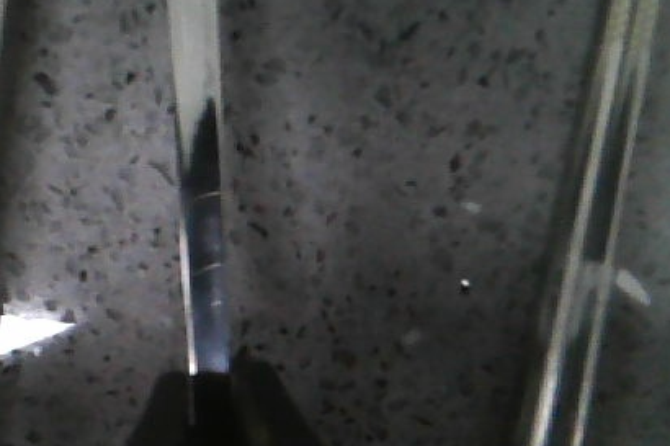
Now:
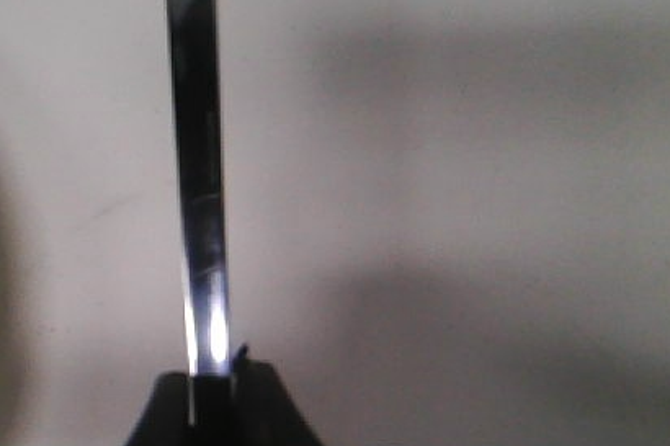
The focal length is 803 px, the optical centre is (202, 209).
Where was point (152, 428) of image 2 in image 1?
on the gripper
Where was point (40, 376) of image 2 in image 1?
out of view
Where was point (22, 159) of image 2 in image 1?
out of view
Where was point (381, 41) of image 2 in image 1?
out of view
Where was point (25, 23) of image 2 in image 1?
out of view
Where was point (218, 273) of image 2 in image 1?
moved
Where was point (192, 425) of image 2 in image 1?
on the gripper
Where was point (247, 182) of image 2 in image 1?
out of view
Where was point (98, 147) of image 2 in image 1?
out of view
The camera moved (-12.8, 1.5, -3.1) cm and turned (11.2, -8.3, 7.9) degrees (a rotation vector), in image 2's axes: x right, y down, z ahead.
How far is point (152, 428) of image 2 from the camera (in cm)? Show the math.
Same point in image 1: it moves with the camera, so can't triangulate
Depth by eye ≈ 9.4 cm
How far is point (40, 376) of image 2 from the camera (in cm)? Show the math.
Same point in image 1: out of view, so can't triangulate
Depth by eye ≈ 19.0 cm
